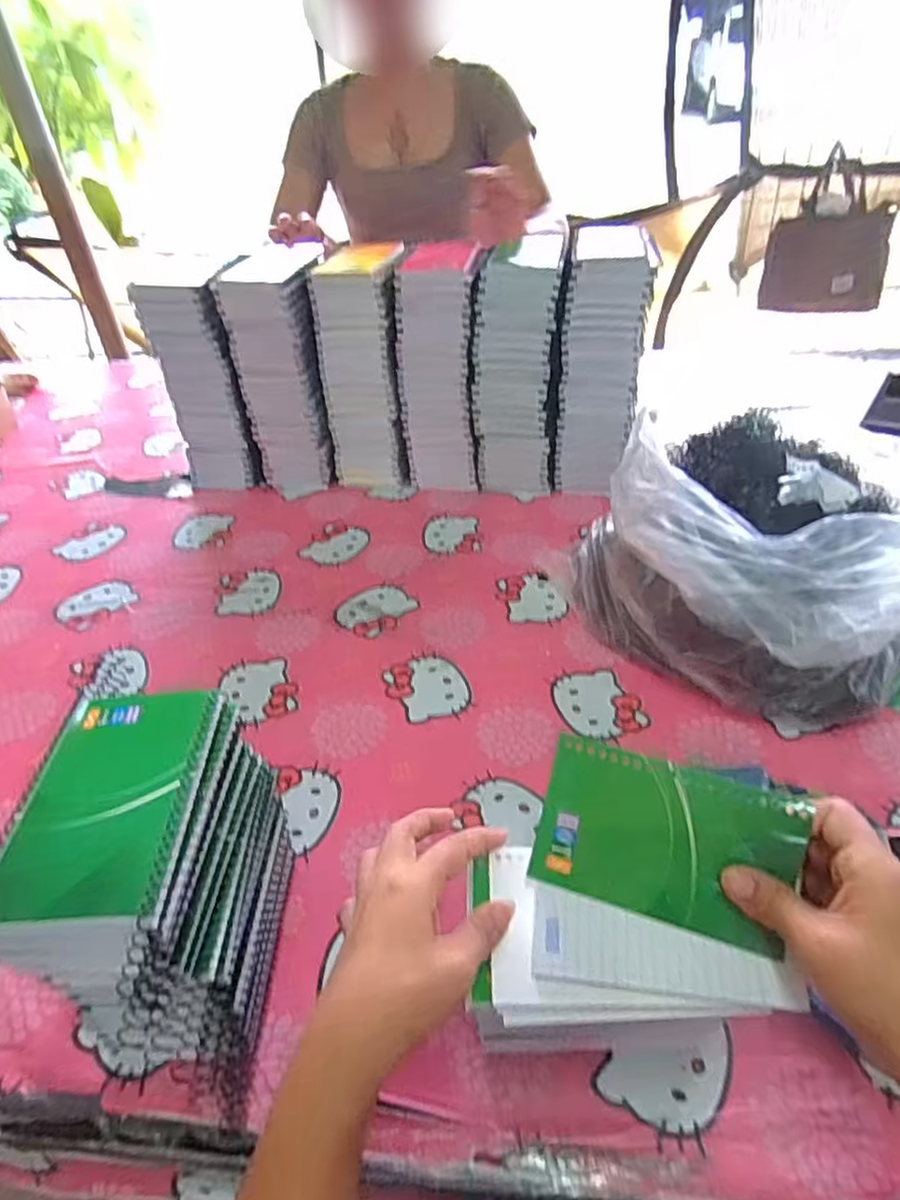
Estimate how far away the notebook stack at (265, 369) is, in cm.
88.5
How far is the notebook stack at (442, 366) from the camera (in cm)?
86.4
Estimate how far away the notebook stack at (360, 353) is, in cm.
88.1
